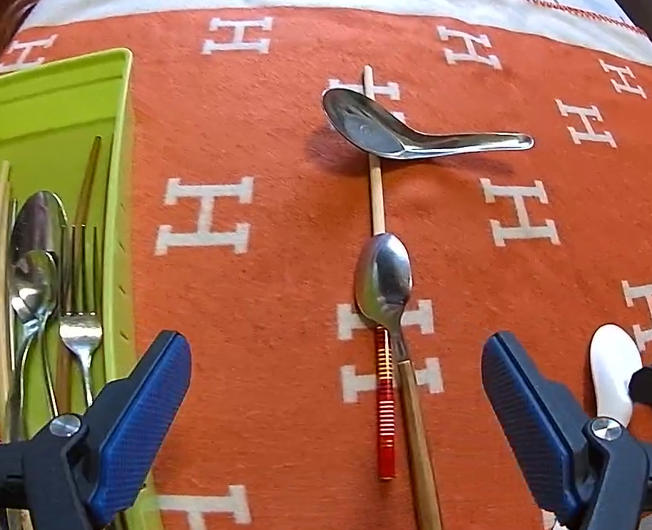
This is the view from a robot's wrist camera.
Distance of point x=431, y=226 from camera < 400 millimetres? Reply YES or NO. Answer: YES
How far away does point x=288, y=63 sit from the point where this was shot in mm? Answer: about 266 millimetres
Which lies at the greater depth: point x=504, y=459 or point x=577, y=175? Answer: point x=577, y=175
